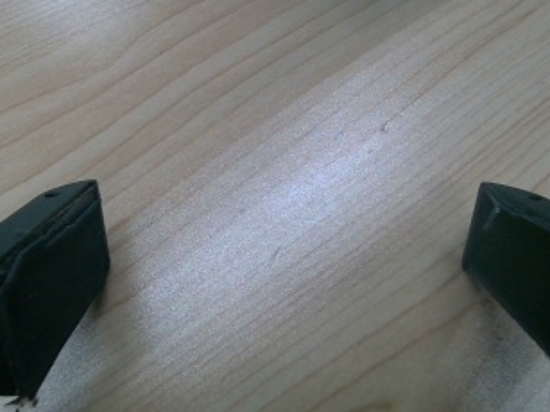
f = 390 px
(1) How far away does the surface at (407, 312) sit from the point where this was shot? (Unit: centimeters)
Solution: 9.7 centimeters
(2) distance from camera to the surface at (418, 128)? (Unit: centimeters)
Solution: 11.8 centimeters
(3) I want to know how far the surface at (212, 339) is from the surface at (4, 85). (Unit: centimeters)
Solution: 10.1 centimeters
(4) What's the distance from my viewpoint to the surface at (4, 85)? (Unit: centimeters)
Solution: 11.6 centimeters
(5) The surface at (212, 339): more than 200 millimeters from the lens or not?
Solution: nope
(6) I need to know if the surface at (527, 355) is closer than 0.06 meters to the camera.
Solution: nope
